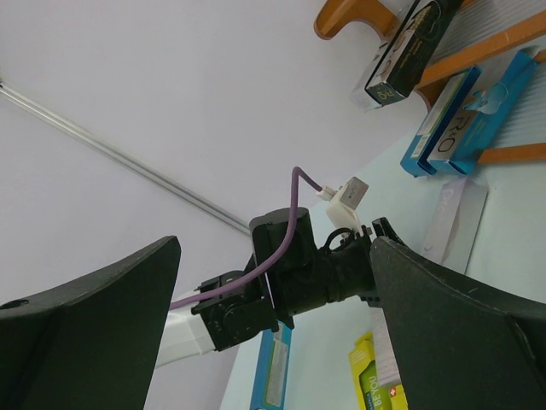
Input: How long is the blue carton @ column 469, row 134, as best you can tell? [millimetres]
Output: around 201 mm
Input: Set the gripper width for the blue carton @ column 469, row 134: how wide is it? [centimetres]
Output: It's about 6.0 cm across.
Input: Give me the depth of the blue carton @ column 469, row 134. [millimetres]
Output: Approximately 460 mm.
